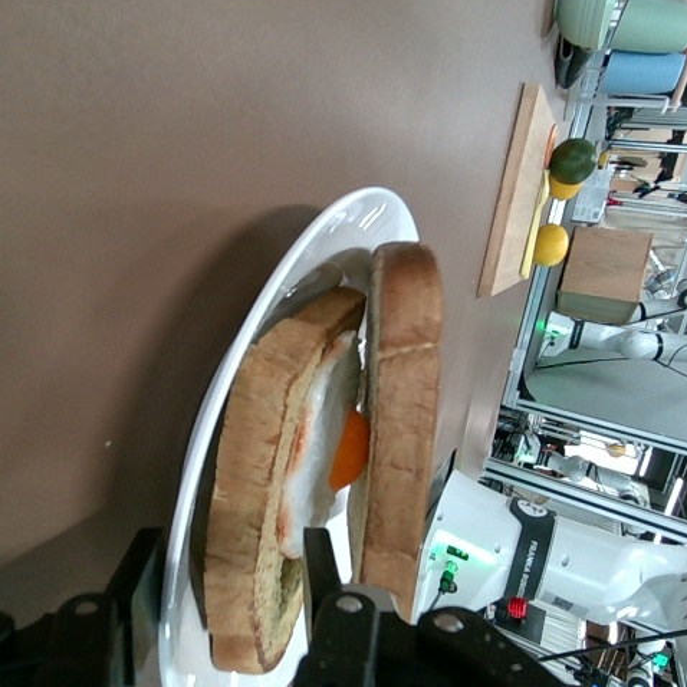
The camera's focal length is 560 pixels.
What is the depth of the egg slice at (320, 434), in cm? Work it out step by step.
True size ≈ 8.1 cm
Endpoints: (293, 558), (343, 335)
Apparent size = sqrt((343 - 293)^2 + (558 - 335)^2) = 229 px
Distance from the camera = focal length * true size / apparent size = 560 * 8.1 / 229 = 19.8 cm
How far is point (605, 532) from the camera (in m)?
0.712
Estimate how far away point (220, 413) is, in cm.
16.4
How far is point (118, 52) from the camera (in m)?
0.127
